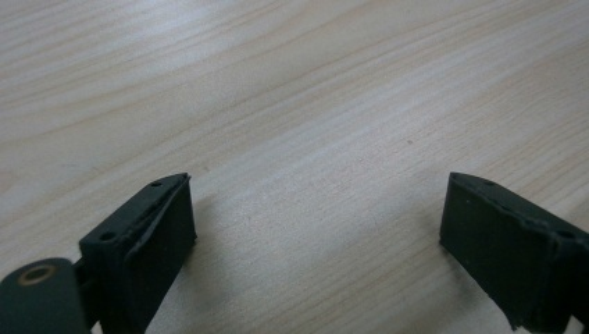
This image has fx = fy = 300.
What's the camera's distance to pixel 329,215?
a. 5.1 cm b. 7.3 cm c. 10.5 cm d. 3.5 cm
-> c
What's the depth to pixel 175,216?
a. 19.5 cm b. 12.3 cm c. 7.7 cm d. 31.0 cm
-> c
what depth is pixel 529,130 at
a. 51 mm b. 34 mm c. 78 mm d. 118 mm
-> d
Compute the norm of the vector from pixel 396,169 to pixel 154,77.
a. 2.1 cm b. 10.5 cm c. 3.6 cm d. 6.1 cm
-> b
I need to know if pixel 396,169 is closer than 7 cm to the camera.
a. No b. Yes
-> a
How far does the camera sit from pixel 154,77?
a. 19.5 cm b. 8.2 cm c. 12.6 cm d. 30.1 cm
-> c
